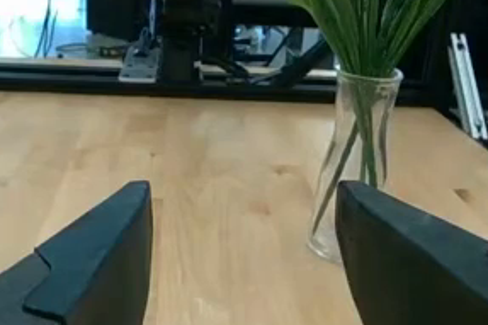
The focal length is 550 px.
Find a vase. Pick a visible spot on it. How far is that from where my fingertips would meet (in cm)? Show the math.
Where the fingertips would meet: pixel (246, 215), depth ≈ 11.0 cm
Vase: pixel (354, 162), depth ≈ 40.9 cm
Ahead = object depth - fingertip depth = 40.9 - 11.0 = 29.9 cm
Right of the fingertips ≈ 10.8 cm
Down from the fingertips ≈ 1.3 cm
Straight-line distance = √(ahead² + right² + down²) = √(29.9² + 10.8² + 1.3²) = 31.8 cm
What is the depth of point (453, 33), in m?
0.792
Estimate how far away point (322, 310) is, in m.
0.369
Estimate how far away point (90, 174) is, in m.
0.543
